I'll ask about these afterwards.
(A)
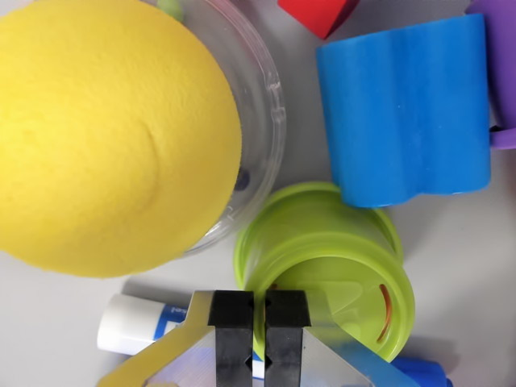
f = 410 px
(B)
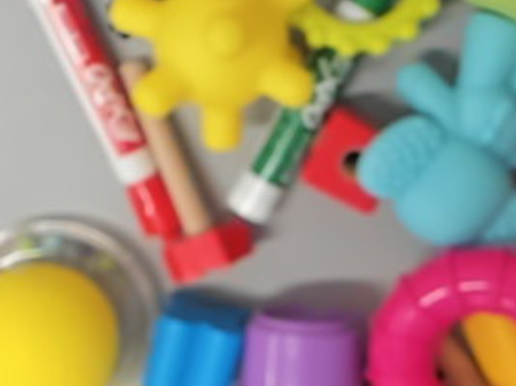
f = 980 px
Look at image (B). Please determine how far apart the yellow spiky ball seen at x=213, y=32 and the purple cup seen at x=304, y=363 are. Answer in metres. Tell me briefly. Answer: 0.133m
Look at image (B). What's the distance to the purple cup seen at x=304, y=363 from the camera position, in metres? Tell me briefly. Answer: About 0.379m from the camera.
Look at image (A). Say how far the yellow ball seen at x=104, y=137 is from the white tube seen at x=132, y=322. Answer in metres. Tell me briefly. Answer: About 0.077m.
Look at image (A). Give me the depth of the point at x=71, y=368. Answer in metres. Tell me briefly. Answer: About 0.162m.
